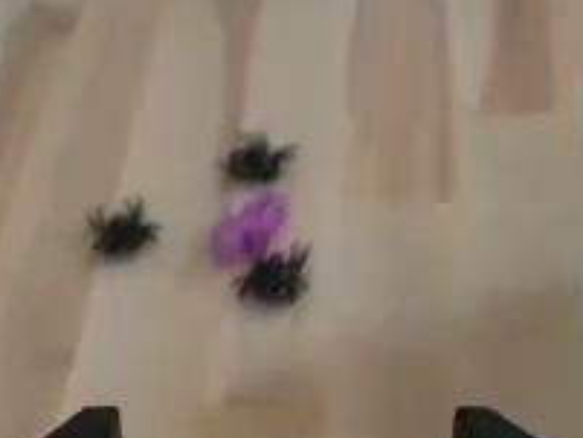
Question: What's the depth of the surface at (33, 245) in this frame?
Answer: I'd estimate 363 mm.

Question: Depth ordering question: the surface at (369, 387) in front of the surface at (555, 120) relative to the camera?
Answer: Yes

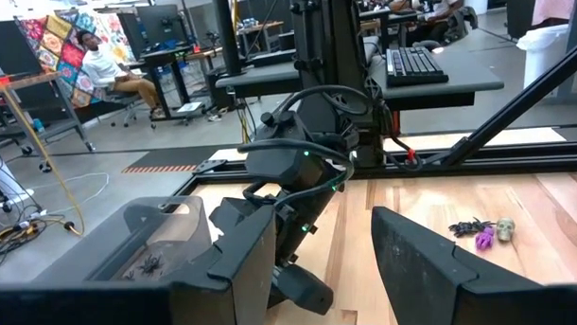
Question: What's the depth of the surface at (463, 252) in this frame?
Answer: I'd estimate 69 mm.

Question: Depth ordering question: the surface at (424, 123) in front of the surface at (204, 99) relative to the camera?
Answer: Yes

